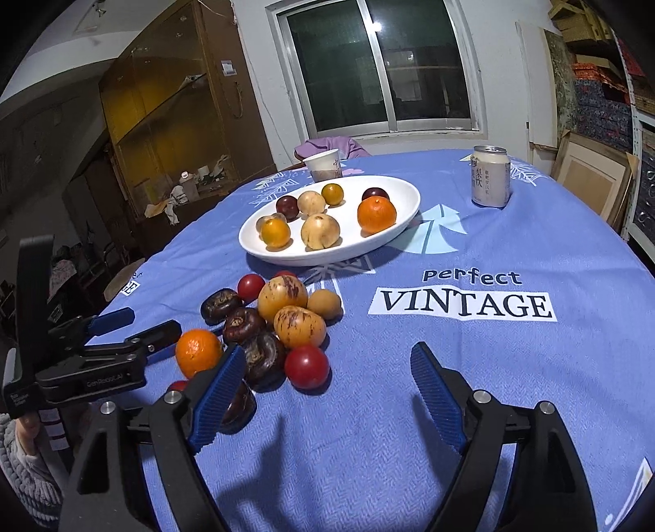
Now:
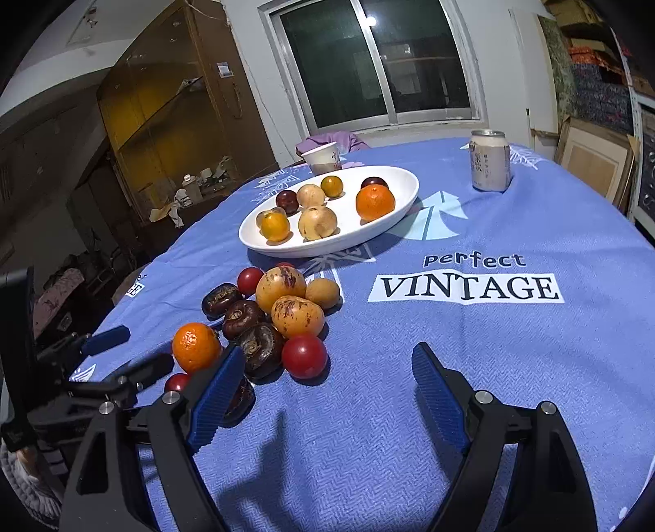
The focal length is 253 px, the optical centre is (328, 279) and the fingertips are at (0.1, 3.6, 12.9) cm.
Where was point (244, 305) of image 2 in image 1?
[245, 312]
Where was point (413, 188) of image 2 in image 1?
[415, 201]
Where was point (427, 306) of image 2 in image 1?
[426, 321]
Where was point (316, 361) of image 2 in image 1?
[319, 373]
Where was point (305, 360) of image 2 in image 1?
[308, 370]
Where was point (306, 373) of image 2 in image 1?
[309, 383]
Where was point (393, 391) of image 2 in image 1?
[393, 403]
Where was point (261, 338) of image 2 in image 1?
[264, 347]
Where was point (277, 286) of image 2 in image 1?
[280, 296]
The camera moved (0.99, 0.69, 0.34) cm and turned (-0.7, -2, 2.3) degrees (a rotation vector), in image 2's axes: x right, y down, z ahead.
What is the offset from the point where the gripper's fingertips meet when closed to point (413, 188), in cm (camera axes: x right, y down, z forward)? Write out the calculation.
In image 1: (415, 201)
Lens distortion: small
With the camera's turn undone = (415, 201) rotated by (0.7, 2, -2.3) degrees = (422, 193)
Parallax in x = 422 - 413 = 9 px, too small to triangulate
Estimated depth ≈ 29.2 cm
Right of the camera ≈ 10.7 cm
Down from the camera ≈ -11.6 cm
Offset = (right, down, depth) - fingertips = (10.7, -11.6, 29.2) - (0.1, 3.6, 12.9) = (10.6, -15.2, 16.3) cm
Would the fingertips close on that exact spot? no
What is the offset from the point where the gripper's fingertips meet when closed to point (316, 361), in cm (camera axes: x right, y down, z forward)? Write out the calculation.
In image 1: (319, 373)
Lens distortion: small
With the camera's turn undone = (319, 373) rotated by (0.7, 2, -2.3) degrees = (332, 370)
Parallax in x = 332 - 316 = 16 px
Pixels from centre = 332 - 328 = 4 px
Depth = (focal length * move right - pixels from centre * move ahead) / parallax = (253 * 0.99 - 4 * 0.34) / 16 = (250.47 - 1.36) / 16 = 249.11 / 16 = 15.6 cm
Right of the camera ≈ -0.8 cm
Down from the camera ≈ 5.3 cm
Offset = (right, down, depth) - fingertips = (-0.8, 5.3, 15.6) - (0.1, 3.6, 12.9) = (-0.9, 1.7, 2.7) cm
Would the fingertips close on that exact spot? no
